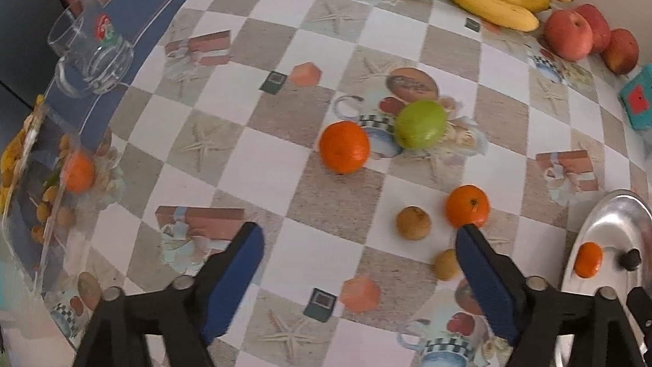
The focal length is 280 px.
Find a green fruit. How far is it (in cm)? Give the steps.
Location: (421, 120)
Endpoints: (420, 100), (420, 149)
Size in the image = 149 - 100 = 49 px
Physical size ≈ 4.0 cm
Distance from the camera = focal length * physical size / size in the image = 280 * 4.0 / 49 = 22.9 cm
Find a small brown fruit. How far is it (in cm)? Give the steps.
Location: (414, 222)
Endpoints: (397, 226), (430, 220)
Size in the image = sqrt((430 - 397)^2 + (226 - 220)^2) = 34 px
Physical size ≈ 2.5 cm
Distance from the camera = focal length * physical size / size in the image = 280 * 2.5 / 34 = 20.6 cm
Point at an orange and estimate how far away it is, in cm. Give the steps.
Location: (343, 142)
Endpoints: (339, 121), (349, 173)
Size in the image = sqrt((349 - 339)^2 + (173 - 121)^2) = 53 px
Physical size ≈ 4.0 cm
Distance from the camera = focal length * physical size / size in the image = 280 * 4.0 / 53 = 21.1 cm
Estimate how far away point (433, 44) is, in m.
0.286
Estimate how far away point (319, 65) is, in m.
0.269
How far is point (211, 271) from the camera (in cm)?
7.0
